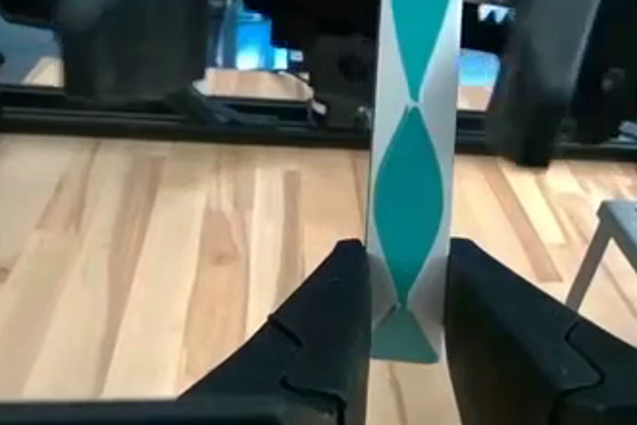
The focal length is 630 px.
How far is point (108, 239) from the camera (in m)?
0.510
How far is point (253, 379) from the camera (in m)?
0.062
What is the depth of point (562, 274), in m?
0.539
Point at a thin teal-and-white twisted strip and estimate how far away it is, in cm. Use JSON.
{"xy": [416, 114], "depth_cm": 9.0}
